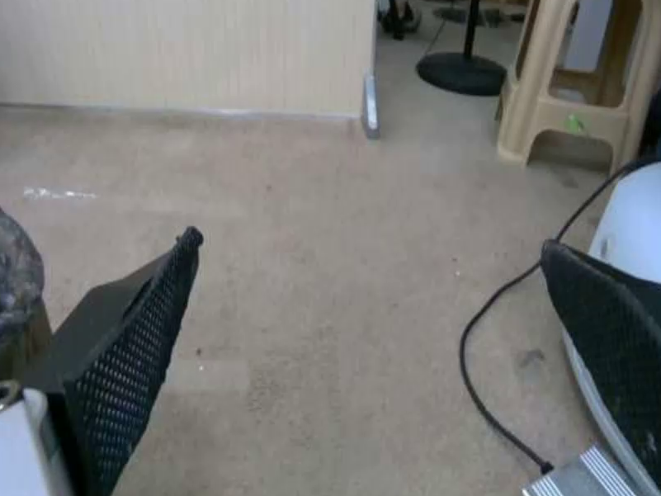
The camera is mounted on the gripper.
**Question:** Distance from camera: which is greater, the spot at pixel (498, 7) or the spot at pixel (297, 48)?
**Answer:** The spot at pixel (498, 7).

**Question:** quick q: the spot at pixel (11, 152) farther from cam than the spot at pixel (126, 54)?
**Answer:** No.

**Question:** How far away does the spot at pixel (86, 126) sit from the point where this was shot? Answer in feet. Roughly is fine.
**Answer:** ~4 ft.

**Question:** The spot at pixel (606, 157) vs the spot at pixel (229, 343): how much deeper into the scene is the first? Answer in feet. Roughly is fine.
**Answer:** ~2 ft.

